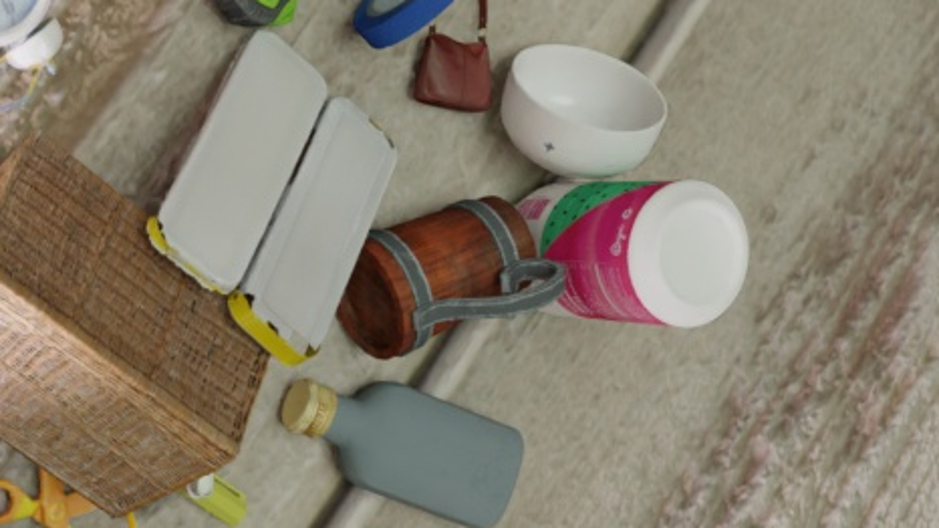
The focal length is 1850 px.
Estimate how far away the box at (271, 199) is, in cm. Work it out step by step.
Opposite edges: (350, 99), (235, 320)
True span ≈ 14.7 cm
Span in the image = √((350 - 235)² + (320 - 99)²) = 249 px
Depth = focal length × true span / span in the image = 1850 × 14.7 / 249 = 109.2 cm
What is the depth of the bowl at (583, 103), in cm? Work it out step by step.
Opposite edges: (498, 111), (667, 111)
True span ≈ 10.9 cm
Span in the image = 667 - 498 = 169 px
Depth = focal length × true span / span in the image = 1850 × 10.9 / 169 = 119.3 cm
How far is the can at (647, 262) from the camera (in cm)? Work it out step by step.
Opposite edges: (538, 251), (750, 251)
True span ≈ 13.4 cm
Span in the image = 750 - 538 = 212 px
Depth = focal length × true span / span in the image = 1850 × 13.4 / 212 = 116.9 cm
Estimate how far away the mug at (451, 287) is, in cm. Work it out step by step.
Opposite edges: (348, 339), (562, 266)
True span ≈ 14.1 cm
Span in the image = √((562 - 348)² + (339 - 266)²) = 226 px
Depth = focal length × true span / span in the image = 1850 × 14.1 / 226 = 115.4 cm
